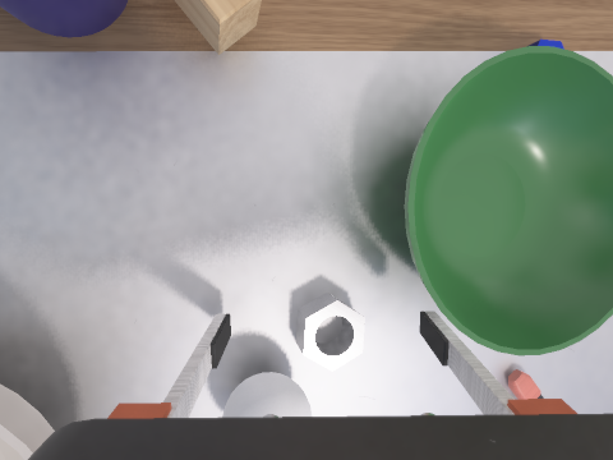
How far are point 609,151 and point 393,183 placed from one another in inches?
4.74

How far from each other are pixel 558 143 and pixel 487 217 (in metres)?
0.058

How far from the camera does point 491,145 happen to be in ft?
0.680

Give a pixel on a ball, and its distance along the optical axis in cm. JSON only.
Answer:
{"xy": [267, 398], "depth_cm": 15.2}

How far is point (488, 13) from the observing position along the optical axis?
0.207 metres

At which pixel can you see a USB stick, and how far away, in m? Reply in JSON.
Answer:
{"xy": [524, 386], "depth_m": 0.220}

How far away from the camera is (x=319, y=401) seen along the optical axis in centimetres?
19.5

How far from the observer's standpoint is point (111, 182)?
16.1 cm

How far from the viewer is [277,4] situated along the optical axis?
0.175 m

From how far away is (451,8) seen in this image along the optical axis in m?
0.200

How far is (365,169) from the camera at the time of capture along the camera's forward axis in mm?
193

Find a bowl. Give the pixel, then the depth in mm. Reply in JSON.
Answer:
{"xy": [531, 201], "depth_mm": 217}

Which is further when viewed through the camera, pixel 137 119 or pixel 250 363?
pixel 250 363

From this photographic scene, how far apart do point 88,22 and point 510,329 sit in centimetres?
24.7

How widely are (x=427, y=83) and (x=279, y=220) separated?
0.116 m

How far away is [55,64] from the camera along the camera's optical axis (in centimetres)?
15.2

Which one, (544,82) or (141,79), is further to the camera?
(544,82)

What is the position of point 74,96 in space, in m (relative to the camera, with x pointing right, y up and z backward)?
(-0.105, 0.060, -0.155)

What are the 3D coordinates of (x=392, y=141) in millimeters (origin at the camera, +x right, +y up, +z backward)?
(48, 50, -196)
